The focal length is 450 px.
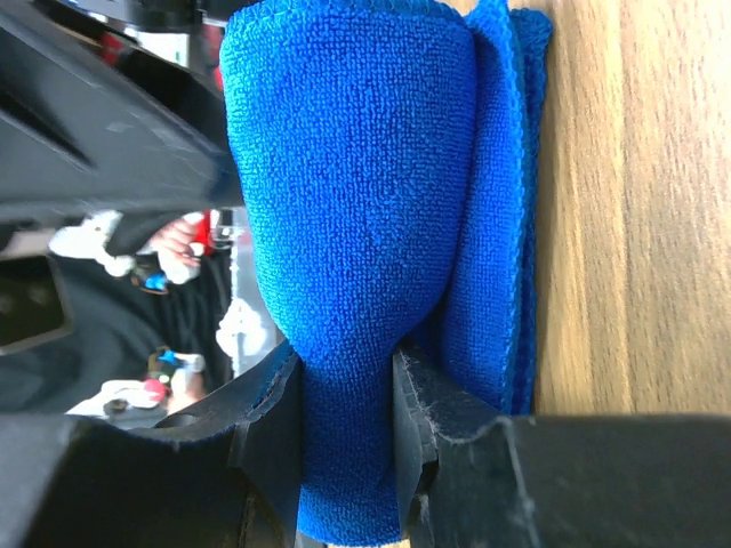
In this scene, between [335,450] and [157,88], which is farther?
[157,88]

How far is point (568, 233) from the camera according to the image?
9.6cm

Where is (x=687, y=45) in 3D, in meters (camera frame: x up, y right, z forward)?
(0.038, 0.052, 0.072)

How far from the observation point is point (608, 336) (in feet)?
0.290

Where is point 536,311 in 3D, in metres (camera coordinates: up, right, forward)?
(-0.008, 0.040, 0.106)

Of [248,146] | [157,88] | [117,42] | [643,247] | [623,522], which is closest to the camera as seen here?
[623,522]

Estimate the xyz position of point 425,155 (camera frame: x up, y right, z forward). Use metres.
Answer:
(0.028, 0.013, 0.102)

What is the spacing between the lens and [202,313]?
1.087m

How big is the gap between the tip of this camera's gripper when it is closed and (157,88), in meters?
0.144

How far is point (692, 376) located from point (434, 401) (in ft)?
0.142

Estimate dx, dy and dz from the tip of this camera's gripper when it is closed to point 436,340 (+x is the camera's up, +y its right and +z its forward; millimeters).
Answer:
(2, 24, -23)

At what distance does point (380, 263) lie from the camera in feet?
0.349

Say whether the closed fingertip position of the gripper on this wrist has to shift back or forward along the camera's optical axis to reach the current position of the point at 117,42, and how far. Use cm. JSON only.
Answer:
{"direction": "forward", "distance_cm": 2.5}

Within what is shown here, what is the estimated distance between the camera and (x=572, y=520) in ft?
0.096

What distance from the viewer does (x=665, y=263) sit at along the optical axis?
0.077 metres

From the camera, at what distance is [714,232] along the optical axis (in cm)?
7.0

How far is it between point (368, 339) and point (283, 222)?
35mm

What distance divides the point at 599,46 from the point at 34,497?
0.107 meters

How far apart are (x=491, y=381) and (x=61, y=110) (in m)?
0.131

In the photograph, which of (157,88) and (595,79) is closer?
(595,79)

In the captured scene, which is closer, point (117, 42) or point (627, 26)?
point (627, 26)

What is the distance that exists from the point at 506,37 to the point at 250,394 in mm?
93

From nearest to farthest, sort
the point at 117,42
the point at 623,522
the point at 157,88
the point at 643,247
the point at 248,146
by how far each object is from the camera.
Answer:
the point at 623,522 < the point at 643,247 < the point at 248,146 < the point at 117,42 < the point at 157,88

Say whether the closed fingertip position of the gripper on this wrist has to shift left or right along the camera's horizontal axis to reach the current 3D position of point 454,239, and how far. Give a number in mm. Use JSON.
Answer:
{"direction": "right", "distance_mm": 27}

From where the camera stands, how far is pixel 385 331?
11.3 centimetres

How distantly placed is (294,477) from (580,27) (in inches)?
4.33

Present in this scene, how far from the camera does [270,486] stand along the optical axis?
74 mm
